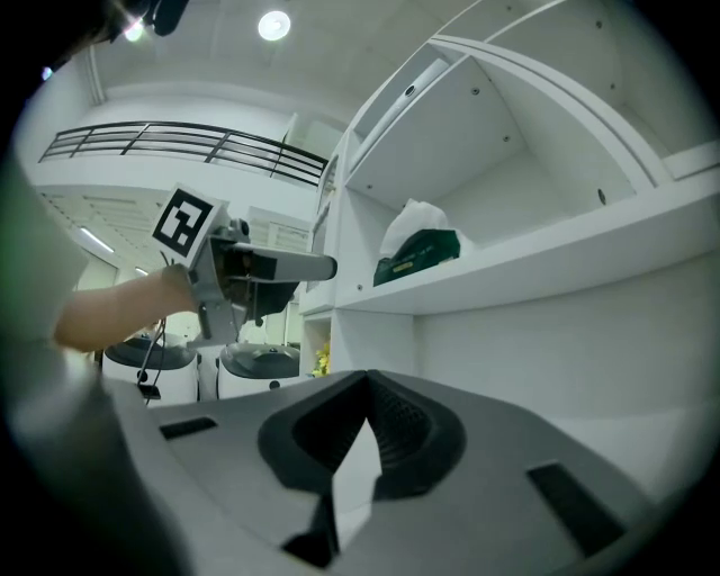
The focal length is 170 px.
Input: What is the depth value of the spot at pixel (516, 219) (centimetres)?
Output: I'd say 25.6 centimetres.
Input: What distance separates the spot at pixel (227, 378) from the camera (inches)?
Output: I'd estimate 25.6 inches.
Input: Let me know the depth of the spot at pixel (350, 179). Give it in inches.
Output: Looks like 15.2 inches.
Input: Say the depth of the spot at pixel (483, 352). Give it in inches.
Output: It's 11.2 inches away.
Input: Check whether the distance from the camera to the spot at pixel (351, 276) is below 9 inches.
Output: No.
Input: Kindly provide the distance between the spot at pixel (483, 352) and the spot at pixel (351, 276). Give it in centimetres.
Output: ~31.5 centimetres
